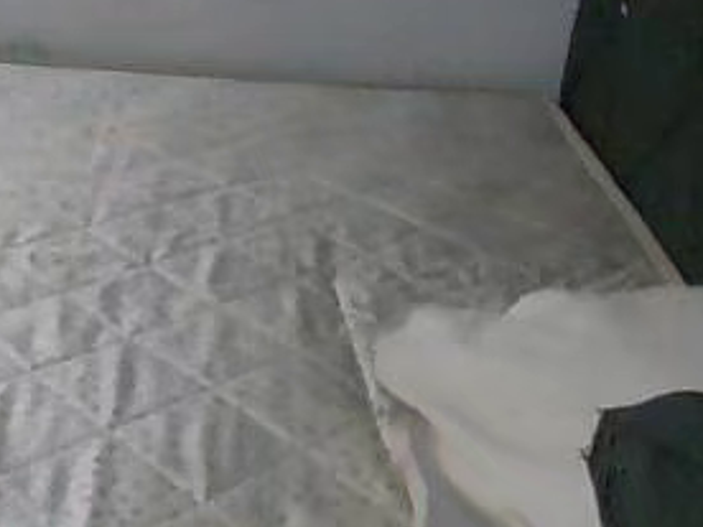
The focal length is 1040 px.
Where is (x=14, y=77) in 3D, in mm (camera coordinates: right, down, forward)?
(-445, -247, 1354)

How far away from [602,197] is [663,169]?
0.092 metres

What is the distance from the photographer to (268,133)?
4.176 feet

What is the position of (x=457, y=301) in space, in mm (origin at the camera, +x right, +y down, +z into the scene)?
(91, 36, 961)

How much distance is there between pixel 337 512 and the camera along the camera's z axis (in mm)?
687

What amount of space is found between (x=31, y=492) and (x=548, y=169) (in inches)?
30.83

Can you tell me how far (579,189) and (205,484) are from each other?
0.669 meters

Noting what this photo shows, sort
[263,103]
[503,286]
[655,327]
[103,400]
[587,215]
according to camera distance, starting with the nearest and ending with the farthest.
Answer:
[655,327]
[103,400]
[503,286]
[587,215]
[263,103]

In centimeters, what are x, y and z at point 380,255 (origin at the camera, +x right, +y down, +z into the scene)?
(2.5, -0.6, 102.3)

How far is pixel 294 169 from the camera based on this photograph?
3.871 feet

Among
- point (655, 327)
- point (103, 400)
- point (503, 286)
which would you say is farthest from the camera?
point (503, 286)

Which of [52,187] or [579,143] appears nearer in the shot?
[52,187]

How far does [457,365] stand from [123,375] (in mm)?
268

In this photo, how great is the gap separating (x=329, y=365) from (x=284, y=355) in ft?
0.124

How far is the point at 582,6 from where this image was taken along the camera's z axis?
1.398 metres

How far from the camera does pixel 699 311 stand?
2.205 ft

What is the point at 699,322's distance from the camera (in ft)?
2.155

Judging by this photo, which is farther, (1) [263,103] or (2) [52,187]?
(1) [263,103]

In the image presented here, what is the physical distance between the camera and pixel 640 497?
101 millimetres

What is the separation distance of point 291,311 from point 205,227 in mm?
169

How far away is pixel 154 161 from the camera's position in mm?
1159

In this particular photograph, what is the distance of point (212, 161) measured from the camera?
3.862 ft
